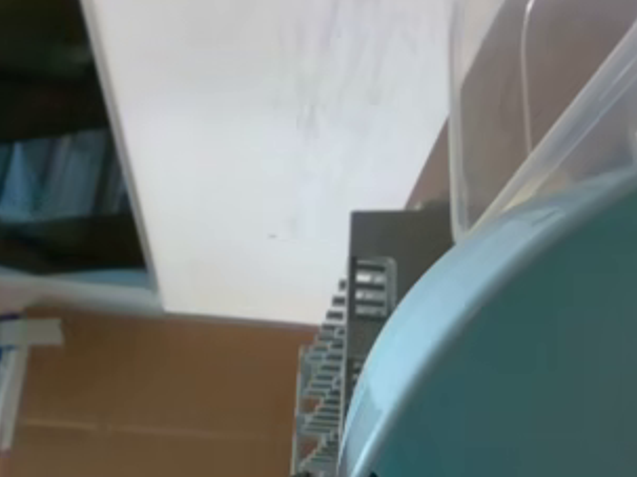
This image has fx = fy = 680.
pixel (162, 383) vs pixel (186, 30) farther: pixel (162, 383)
camera-to-pixel (282, 293) distance: 1.167 metres
depth to pixel (80, 475): 1.141 metres
more distant: pixel (261, 324) or pixel (581, 431): pixel (261, 324)
camera depth of pixel (144, 83): 0.712 metres
